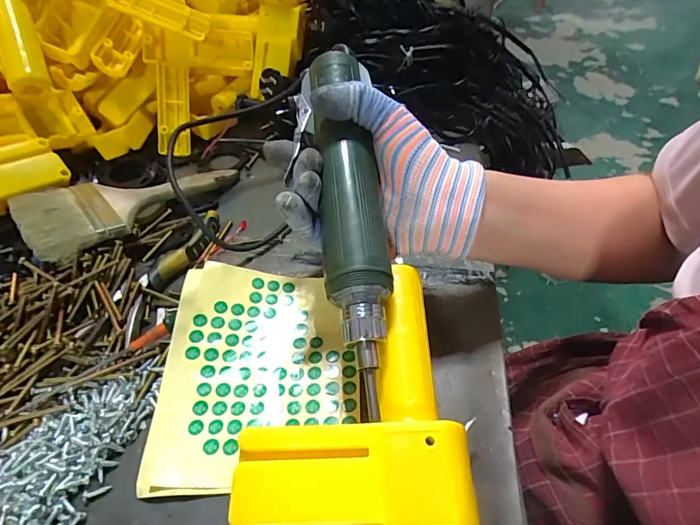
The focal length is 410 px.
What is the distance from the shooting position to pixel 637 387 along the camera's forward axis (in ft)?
0.67

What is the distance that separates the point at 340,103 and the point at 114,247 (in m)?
0.23

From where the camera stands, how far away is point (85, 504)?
0.24m

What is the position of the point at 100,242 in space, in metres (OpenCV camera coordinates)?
(-0.202, -0.016, 0.339)

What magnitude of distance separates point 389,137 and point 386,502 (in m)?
0.20

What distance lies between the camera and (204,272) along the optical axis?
313mm

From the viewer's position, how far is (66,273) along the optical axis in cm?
32.8

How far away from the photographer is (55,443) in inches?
9.85

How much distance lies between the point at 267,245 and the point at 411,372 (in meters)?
0.20

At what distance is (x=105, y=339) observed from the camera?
308 mm

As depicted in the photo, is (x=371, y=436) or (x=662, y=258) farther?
(x=662, y=258)

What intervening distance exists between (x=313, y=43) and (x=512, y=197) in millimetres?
339

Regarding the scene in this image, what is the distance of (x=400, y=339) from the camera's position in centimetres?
23.1

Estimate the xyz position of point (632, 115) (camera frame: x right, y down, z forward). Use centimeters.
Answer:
(142.8, -73.8, 202.1)

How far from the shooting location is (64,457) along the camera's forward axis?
9.65 inches

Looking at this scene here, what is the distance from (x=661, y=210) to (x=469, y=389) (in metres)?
0.19

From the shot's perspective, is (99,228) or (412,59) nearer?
(99,228)

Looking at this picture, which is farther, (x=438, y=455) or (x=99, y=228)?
(x=99, y=228)

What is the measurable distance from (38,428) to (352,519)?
208 mm

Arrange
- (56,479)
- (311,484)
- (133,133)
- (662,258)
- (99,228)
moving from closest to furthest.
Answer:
(311,484) → (56,479) → (662,258) → (99,228) → (133,133)

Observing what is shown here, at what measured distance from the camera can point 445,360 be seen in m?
0.29

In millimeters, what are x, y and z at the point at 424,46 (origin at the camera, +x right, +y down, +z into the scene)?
(88, -253, 477)

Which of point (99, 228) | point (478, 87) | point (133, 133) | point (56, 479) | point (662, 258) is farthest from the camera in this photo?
point (478, 87)
